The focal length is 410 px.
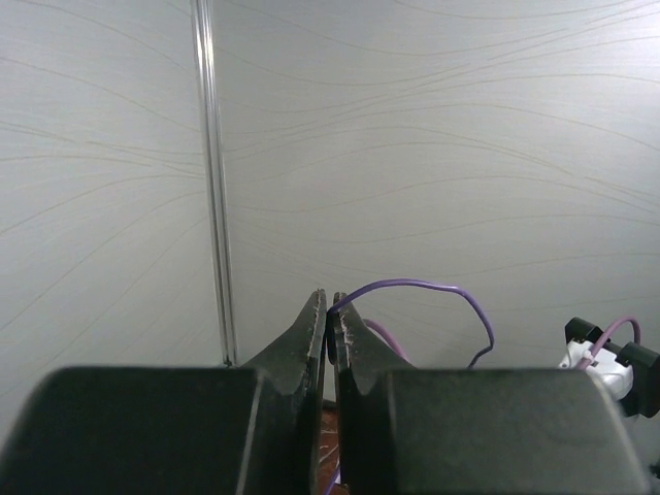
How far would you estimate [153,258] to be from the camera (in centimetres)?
81.7

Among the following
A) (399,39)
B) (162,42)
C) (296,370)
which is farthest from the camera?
(162,42)

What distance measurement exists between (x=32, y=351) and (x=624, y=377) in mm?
793

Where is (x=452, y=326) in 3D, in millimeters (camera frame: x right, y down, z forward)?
(252, 162, 839)

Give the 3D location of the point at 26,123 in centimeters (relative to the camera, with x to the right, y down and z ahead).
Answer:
(-42.2, -17.4, 55.3)

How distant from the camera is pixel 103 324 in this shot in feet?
2.40

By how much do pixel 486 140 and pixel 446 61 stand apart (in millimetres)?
152

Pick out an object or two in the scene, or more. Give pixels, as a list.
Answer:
- thin purple wire (433,286)

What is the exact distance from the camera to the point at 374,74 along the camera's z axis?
738mm

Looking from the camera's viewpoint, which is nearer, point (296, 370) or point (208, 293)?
point (296, 370)

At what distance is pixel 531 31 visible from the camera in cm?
62.5

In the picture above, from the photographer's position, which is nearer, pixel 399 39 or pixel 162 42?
pixel 399 39

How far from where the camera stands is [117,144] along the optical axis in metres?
0.70

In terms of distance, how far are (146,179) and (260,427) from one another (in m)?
0.83

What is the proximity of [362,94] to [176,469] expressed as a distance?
79.4 cm

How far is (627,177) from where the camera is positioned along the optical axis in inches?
24.96

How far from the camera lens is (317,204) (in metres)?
0.87

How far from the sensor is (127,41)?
682mm
